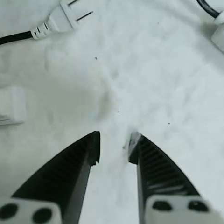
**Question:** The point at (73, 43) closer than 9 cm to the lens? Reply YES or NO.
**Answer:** NO

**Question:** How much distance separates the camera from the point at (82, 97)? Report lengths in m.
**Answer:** about 0.18 m

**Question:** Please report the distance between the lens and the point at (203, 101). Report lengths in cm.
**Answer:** about 18 cm

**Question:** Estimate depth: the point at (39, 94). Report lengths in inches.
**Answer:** about 7 in

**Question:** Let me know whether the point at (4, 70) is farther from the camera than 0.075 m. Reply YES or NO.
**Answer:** YES

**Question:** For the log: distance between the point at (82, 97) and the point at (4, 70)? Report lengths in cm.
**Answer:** about 7 cm

